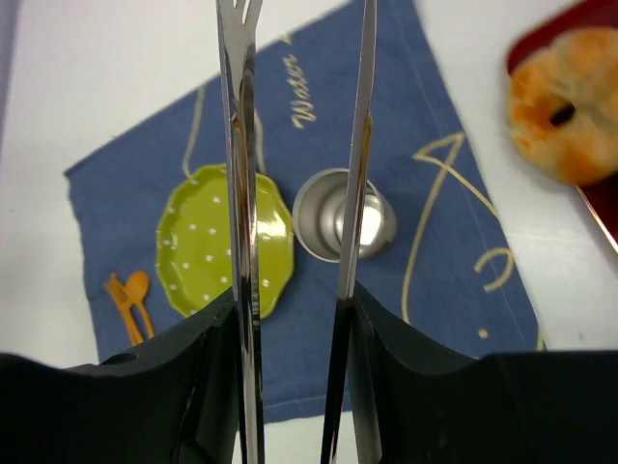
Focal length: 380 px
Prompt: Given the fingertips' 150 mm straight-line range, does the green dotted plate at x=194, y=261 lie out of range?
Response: yes

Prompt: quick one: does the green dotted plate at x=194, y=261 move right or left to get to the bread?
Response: right

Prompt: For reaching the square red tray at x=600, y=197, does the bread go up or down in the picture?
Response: down

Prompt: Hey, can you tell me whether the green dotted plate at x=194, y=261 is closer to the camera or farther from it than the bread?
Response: farther

